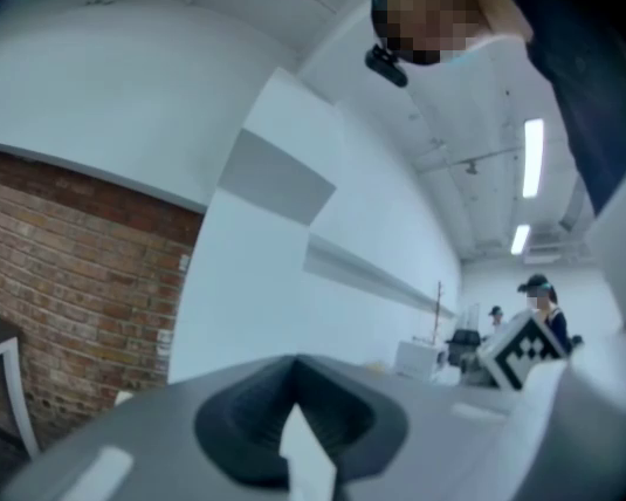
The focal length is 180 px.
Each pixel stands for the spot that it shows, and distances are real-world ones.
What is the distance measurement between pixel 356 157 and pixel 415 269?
1154 mm

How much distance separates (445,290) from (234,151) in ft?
10.821

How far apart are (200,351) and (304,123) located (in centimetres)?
87.7

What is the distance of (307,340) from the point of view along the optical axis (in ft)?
2.858

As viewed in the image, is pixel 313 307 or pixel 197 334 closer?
pixel 197 334

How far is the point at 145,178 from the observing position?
41.0 cm

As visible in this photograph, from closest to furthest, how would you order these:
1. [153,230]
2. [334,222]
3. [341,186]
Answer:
[153,230] < [334,222] < [341,186]

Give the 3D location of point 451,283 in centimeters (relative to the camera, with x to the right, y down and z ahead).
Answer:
(265.1, 57.6, 293.7)

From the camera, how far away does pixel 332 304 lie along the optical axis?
1024mm

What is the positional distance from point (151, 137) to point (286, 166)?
1.653 feet

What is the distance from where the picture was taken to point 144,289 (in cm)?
45.8

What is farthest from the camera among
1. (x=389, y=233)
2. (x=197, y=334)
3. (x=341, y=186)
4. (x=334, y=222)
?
(x=389, y=233)

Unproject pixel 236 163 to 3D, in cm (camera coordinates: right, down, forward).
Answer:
(-23.3, -28.1, 50.3)

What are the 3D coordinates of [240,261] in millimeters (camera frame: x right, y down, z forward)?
(-234, 34, 538)

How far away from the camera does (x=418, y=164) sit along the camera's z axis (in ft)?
7.015

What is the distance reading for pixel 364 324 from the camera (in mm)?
1212

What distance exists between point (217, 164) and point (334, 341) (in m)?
1.093

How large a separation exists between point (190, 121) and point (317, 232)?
28.15 inches

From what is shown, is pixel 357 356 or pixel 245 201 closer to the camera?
pixel 245 201

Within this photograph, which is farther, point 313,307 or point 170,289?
point 313,307

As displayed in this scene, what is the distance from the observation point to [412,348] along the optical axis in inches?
41.42

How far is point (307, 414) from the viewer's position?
0.080 meters

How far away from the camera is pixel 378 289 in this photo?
4.524 feet
